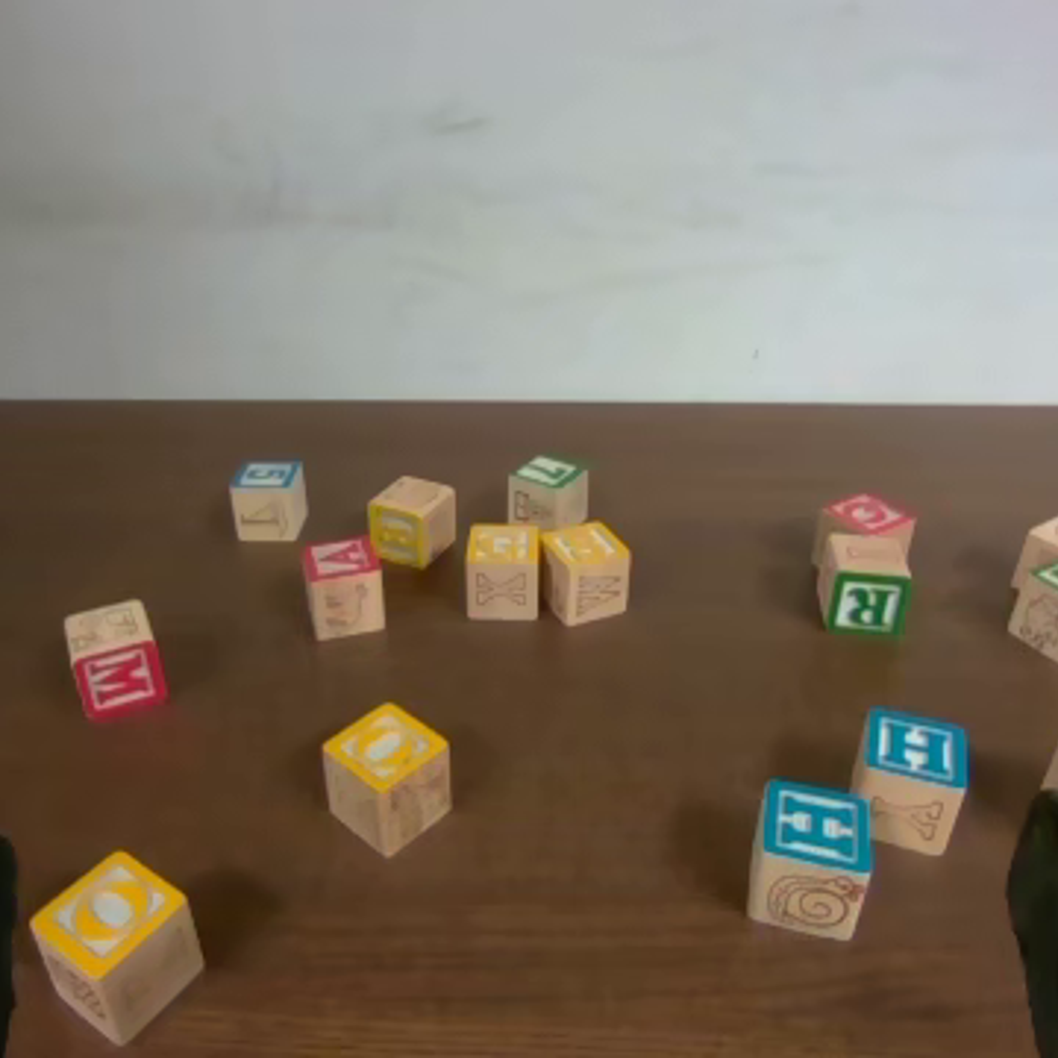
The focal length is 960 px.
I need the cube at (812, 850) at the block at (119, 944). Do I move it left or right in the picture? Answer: Left.
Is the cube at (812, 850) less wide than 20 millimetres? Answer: No.
